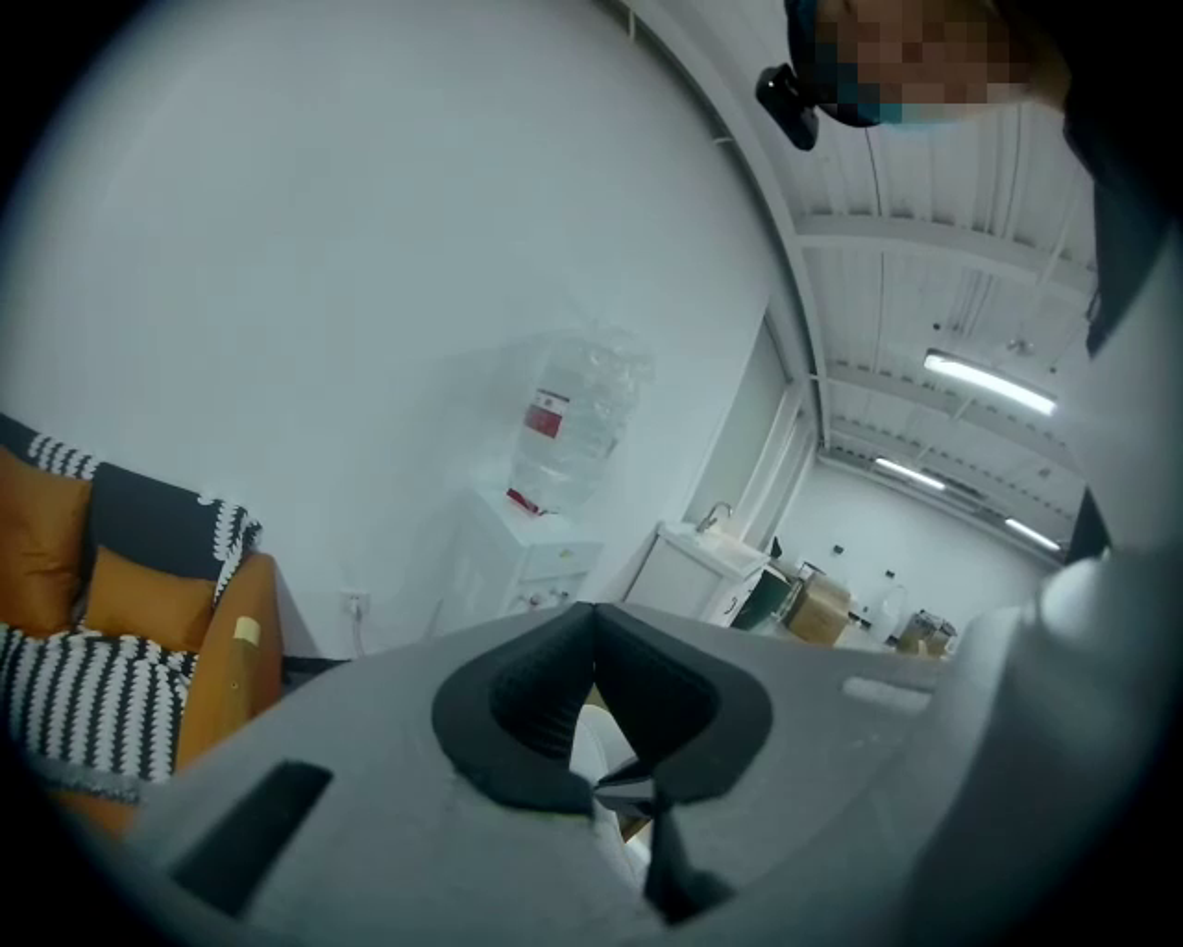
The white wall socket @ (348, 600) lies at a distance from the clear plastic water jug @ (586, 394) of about 0.920 m.
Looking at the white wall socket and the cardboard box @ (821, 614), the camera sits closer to the white wall socket.
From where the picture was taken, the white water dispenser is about 0.622 m away.
